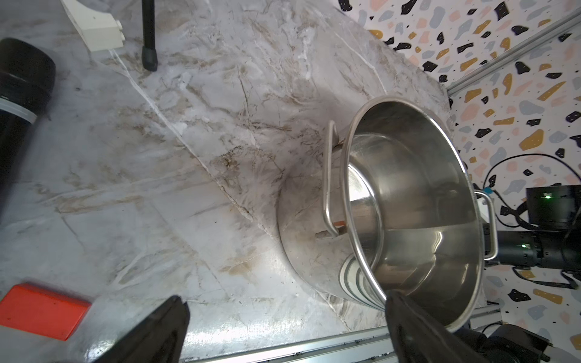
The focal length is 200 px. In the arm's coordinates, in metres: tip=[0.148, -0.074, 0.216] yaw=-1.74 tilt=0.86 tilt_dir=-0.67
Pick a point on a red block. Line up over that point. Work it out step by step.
Red block: at (51, 314)
Spot straight below the gripper: (210, 267)
Offset right in the image ≈ -0.141 m
Offset up in the image ≈ -0.032 m
Image right, in the arm's axes = (cos(yaw), sin(yaw)) = (cos(-1.74), sin(-1.74)) = (-0.168, -0.986)
Image up, in the arm's axes = (-sin(yaw), cos(yaw)) = (0.986, -0.168)
Move = offset right × image right + offset up × image up = -0.141 × (-0.168, -0.986) + (-0.032) × (0.986, -0.168) = (-0.008, 0.144) m
Target = tip + move = (0.148, -0.074) + (-0.008, 0.144) = (0.140, 0.070) m
Distance to move = √((-0.008)² + 0.144²) = 0.144 m
Already lined up (within 0.02 m)? 0.144 ≥ 0.02, so no
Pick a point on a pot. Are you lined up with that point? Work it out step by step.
Pot: at (380, 227)
Spot straight below the gripper: (210, 267)
Offset right in the image ≈ 0.317 m
Offset up in the image ≈ 0.057 m
Image right, in the arm's axes = (cos(yaw), sin(yaw)) = (cos(-1.74), sin(-1.74)) = (-0.168, -0.986)
Image up, in the arm's axes = (-sin(yaw), cos(yaw)) = (0.986, -0.168)
Move = offset right × image right + offset up × image up = 0.317 × (-0.168, -0.986) + 0.057 × (0.986, -0.168) = (0.003, -0.322) m
Target = tip + move = (0.148, -0.074) + (0.003, -0.322) = (0.151, -0.396) m
Distance to move = √(0.003² + (-0.322)²) = 0.322 m
Lined up (within 0.02 m)? 0.322 ≥ 0.02, so no
